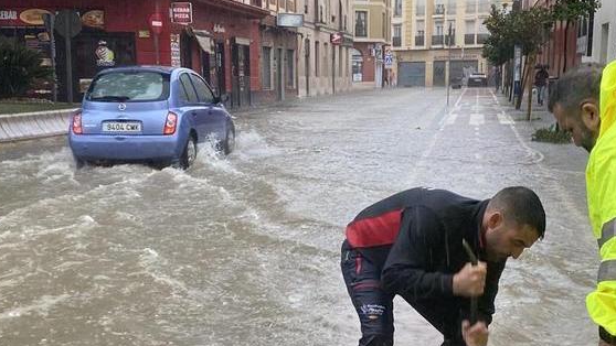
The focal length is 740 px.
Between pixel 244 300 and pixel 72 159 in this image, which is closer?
pixel 244 300

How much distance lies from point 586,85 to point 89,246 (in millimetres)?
5186

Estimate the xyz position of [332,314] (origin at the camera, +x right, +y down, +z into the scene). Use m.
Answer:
(0.17, 0.93, 4.93)

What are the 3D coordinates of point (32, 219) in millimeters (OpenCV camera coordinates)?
(-2705, 455, 7480)

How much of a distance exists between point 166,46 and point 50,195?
57.3 ft

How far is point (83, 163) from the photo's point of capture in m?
10.3

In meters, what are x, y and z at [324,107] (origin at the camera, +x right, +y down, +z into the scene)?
(0.69, -2.71, 30.29)

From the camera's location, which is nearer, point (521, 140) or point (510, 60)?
point (521, 140)

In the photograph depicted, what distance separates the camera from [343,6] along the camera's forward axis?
55129mm

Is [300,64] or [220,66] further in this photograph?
[300,64]

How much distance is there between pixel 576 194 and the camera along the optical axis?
9.17 metres

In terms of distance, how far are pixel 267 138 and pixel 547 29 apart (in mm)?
11726

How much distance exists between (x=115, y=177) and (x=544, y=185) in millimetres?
5699

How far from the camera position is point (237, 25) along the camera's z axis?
3266 cm

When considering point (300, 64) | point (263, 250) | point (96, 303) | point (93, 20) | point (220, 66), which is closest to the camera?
point (96, 303)

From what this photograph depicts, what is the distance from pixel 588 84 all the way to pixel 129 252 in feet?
16.0

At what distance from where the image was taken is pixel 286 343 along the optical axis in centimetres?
444

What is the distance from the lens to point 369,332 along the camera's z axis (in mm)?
3004

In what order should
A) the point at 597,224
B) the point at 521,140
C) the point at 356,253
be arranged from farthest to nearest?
the point at 521,140, the point at 356,253, the point at 597,224

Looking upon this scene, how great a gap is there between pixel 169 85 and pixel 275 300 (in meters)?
5.75

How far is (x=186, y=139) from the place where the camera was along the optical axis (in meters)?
10.3

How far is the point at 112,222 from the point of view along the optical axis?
744cm

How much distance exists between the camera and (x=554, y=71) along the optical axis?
96.1ft
